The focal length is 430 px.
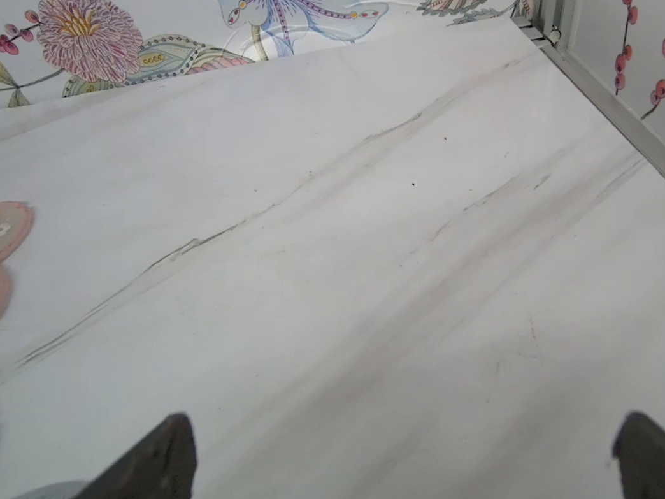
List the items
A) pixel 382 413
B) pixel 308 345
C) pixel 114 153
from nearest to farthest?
1. pixel 382 413
2. pixel 308 345
3. pixel 114 153

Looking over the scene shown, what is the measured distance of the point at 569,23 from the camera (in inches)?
15.46

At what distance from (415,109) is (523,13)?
0.763 ft

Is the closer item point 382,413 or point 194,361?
point 382,413

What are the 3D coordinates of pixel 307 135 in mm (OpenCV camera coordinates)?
(-17, -81, 322)

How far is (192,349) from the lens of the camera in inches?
8.92

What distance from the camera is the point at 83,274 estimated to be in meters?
0.274

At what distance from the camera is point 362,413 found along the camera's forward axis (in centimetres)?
19.1

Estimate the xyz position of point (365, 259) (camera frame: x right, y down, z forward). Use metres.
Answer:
(0.020, 0.004, 0.240)

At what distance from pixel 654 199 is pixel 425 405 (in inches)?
6.85

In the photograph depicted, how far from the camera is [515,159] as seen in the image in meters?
0.263

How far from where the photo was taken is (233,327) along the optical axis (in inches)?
9.06

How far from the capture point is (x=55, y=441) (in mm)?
214

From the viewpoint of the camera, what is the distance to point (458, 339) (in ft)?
0.653

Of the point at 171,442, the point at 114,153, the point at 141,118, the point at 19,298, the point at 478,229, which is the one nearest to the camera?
the point at 171,442

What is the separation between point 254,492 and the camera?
183 millimetres

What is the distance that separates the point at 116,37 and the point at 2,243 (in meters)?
0.238

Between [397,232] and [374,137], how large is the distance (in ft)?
0.293

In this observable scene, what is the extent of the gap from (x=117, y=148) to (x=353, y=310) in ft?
0.802

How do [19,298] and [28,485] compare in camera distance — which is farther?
[19,298]

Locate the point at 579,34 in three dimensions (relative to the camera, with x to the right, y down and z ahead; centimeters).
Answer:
(25.6, -20.8, 38.8)

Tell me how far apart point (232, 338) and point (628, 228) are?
0.706 feet
